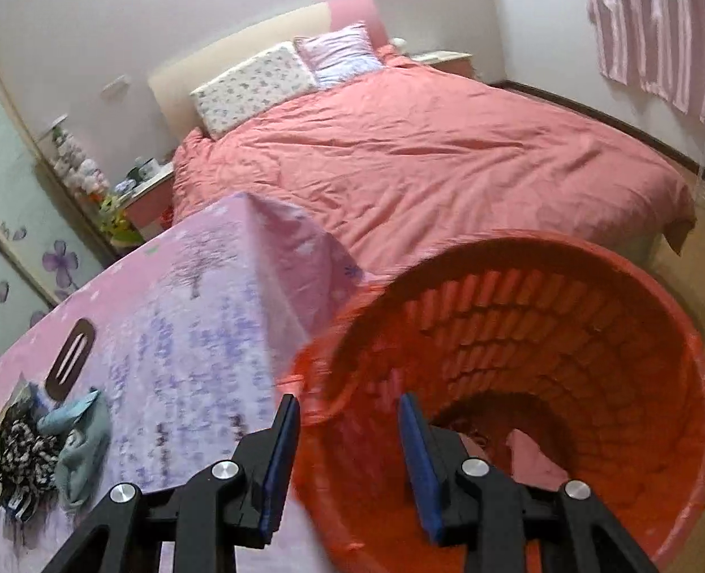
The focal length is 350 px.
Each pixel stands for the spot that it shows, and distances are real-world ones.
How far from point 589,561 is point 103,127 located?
2.581m

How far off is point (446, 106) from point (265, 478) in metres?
1.390

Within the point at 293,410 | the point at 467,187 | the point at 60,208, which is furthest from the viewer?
the point at 60,208

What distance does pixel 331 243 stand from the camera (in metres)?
0.518

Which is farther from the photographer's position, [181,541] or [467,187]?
[467,187]

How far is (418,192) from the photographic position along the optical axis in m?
0.798

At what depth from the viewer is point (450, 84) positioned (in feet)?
4.536

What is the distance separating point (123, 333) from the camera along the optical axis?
30.4 centimetres

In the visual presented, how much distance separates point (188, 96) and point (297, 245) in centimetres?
193.6

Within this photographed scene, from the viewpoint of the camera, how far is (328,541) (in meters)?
0.136

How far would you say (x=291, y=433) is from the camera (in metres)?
0.099

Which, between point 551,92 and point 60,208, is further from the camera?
point 551,92

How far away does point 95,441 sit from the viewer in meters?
0.207

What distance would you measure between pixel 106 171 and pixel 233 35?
1212mm

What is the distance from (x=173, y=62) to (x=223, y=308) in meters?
2.231

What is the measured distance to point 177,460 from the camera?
187 millimetres

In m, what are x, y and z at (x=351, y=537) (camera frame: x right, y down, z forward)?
(0.000, 0.119, 0.136)

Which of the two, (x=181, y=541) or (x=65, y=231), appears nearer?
(x=181, y=541)

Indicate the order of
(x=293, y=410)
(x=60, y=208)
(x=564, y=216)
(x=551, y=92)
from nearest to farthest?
(x=293, y=410), (x=564, y=216), (x=60, y=208), (x=551, y=92)

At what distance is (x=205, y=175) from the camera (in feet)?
4.460

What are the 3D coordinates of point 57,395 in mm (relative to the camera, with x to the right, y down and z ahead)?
(-325, 111, 269)

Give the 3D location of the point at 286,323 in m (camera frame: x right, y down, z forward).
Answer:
(-0.057, 0.031, 0.295)

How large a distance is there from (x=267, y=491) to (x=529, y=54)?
3165 mm
